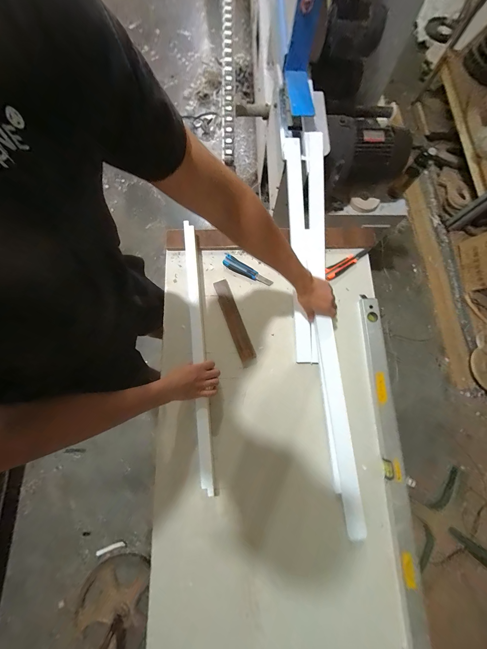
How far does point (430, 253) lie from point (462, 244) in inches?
7.13

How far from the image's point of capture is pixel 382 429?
654 millimetres

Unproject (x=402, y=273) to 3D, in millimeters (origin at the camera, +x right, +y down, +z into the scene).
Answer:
(1133, -362, 1639)

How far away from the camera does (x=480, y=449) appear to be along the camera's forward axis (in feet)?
4.524

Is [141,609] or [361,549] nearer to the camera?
[361,549]

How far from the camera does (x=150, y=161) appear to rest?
31.3cm

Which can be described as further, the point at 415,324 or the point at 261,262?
the point at 415,324

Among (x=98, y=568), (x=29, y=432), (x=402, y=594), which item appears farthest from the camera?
(x=98, y=568)

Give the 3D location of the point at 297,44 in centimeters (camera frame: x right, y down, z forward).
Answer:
(18.1, -94.2, 77.3)

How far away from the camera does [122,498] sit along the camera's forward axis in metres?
1.275

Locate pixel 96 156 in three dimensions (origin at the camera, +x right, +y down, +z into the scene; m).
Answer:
(-0.203, -0.232, 0.318)

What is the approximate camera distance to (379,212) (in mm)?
1135

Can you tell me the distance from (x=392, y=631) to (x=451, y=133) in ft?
9.089

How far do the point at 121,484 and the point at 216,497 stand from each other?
104.3 centimetres

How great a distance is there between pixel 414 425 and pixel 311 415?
48.35 inches

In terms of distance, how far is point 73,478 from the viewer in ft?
4.223

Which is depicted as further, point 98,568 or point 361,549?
point 98,568

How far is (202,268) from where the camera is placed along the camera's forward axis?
30.02 inches

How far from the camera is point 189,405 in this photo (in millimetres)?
749

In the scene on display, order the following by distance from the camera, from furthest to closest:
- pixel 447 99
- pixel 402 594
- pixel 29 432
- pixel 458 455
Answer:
pixel 447 99 → pixel 458 455 → pixel 402 594 → pixel 29 432

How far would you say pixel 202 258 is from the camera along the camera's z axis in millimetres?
773

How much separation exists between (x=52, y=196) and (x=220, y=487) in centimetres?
75.6

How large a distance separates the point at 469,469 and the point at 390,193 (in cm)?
164.2
